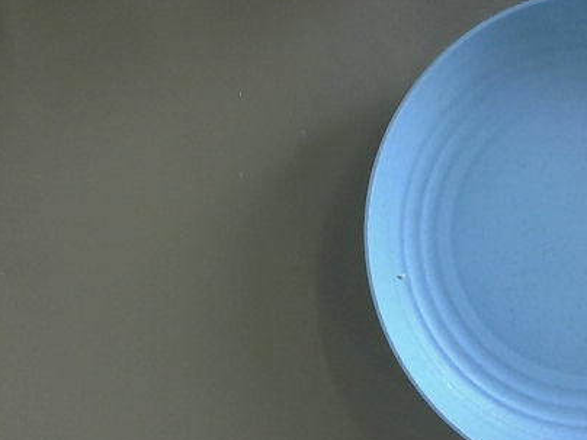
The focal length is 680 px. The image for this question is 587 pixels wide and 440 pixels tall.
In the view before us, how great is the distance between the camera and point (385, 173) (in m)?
0.309

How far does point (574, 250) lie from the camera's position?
0.325 metres

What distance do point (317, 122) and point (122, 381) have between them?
0.505 feet

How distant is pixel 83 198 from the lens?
323 millimetres

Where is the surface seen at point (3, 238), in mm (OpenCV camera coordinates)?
(-137, 9, 321)

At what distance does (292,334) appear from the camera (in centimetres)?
32.3

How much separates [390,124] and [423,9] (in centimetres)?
7.0

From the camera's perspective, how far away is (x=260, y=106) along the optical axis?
0.327m

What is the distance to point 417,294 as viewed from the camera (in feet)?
1.036

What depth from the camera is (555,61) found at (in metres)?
0.324

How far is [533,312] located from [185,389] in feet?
0.556

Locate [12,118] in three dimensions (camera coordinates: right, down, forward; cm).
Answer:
(-13.5, -4.9, 32.4)

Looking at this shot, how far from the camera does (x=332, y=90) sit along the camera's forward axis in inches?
12.95

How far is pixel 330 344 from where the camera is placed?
1.062ft

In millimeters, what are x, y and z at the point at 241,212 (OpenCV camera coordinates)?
(-25, -4, 325)

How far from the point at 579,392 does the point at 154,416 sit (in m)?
0.200

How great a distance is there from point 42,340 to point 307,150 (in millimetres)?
154

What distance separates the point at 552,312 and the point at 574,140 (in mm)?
84
